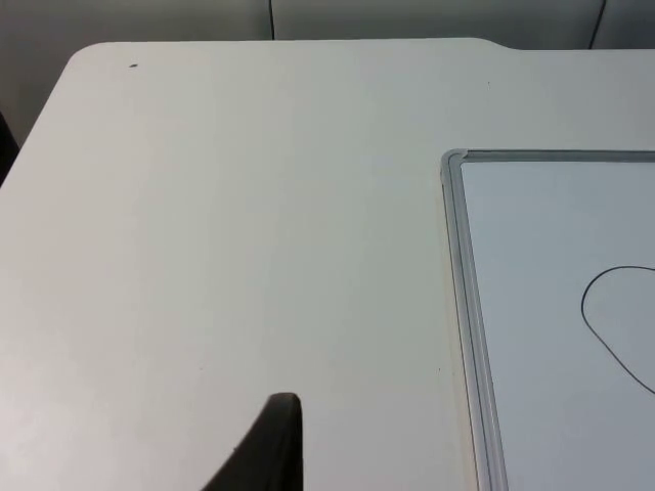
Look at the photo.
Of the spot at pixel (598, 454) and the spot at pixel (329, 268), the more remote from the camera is the spot at pixel (329, 268).
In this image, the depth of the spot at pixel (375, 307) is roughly 478 mm.
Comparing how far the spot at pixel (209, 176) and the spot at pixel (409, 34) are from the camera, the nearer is the spot at pixel (209, 176).
